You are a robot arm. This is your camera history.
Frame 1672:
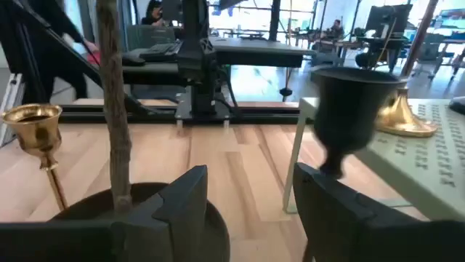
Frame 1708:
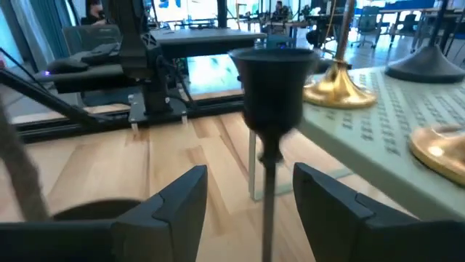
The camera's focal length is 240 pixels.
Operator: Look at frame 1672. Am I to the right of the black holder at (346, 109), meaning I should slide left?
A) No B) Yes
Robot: A)
